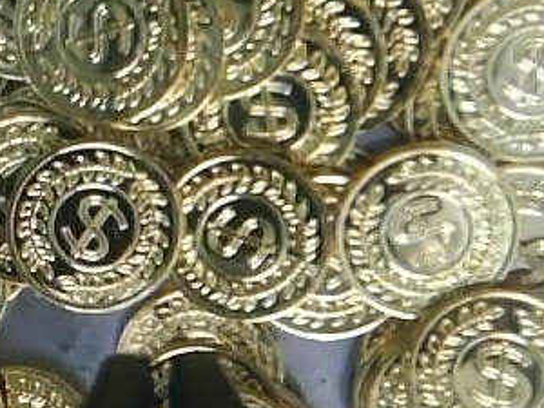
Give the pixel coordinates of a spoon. The camera can't see the spoon from here.
More than 10 inches between the camera and the spot at pixel (122, 145)? No
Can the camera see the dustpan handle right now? No
